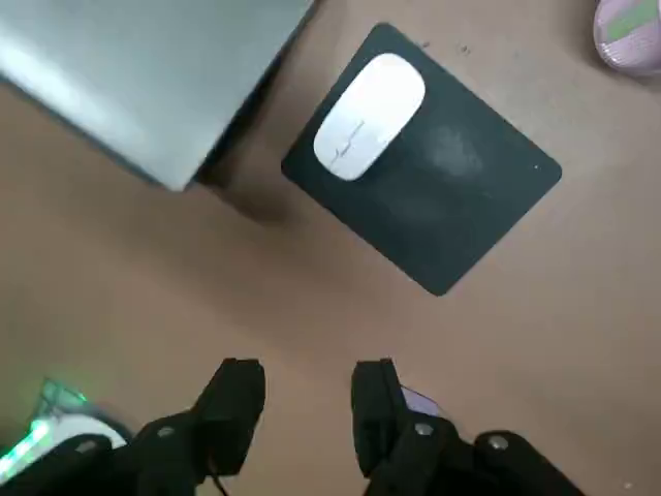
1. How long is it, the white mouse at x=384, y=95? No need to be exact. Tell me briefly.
Roughly 11 cm at its longest.
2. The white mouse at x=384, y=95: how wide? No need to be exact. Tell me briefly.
I'd say 6 cm.
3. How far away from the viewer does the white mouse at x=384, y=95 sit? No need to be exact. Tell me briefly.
Roughly 33 cm.
